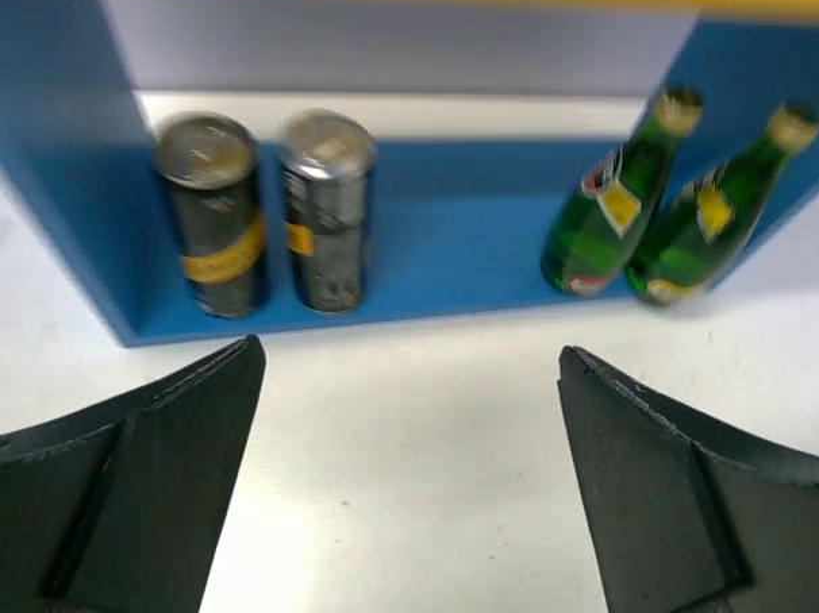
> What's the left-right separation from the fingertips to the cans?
11.5 centimeters left, roughly.
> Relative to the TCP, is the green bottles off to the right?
Yes
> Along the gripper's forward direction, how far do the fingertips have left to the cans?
13.3 centimeters along the approach axis.
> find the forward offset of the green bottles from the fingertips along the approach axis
That'd be 20.0 centimeters.
